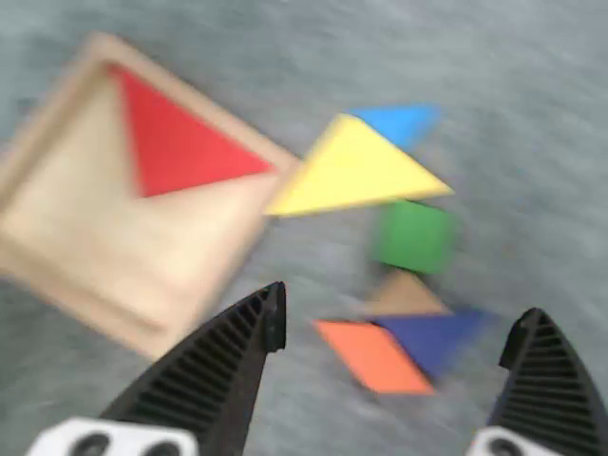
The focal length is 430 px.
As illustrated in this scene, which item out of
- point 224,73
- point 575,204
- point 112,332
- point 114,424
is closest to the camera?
point 114,424

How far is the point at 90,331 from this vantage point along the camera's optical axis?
216 millimetres

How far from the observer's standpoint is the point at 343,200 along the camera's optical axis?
229 mm

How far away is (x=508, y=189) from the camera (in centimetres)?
25.1

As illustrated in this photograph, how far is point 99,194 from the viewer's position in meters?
0.22

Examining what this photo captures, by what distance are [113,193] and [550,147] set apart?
24.8cm

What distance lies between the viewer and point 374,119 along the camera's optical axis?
240 mm

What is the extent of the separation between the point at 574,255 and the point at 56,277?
0.28 m

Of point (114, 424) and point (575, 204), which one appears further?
point (575, 204)

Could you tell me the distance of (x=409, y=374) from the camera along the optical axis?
229 millimetres

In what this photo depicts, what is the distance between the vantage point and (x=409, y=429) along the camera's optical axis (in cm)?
23.5

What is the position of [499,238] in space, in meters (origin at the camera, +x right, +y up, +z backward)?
(0.108, -0.006, -0.248)

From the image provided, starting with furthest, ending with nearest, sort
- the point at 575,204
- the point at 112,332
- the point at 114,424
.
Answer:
the point at 575,204 > the point at 112,332 > the point at 114,424

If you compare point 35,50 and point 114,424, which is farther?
point 35,50

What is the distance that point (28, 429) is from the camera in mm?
209

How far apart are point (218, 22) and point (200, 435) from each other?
219mm

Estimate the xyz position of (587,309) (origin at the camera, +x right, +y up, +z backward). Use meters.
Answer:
(0.162, -0.048, -0.253)

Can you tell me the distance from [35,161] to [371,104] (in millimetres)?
179

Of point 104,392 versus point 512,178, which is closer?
point 104,392

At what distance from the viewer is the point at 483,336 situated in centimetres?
24.3

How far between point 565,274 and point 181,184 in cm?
22.3

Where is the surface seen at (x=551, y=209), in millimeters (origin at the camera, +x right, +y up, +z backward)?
(141, 11, -254)

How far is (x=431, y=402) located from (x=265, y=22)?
229mm
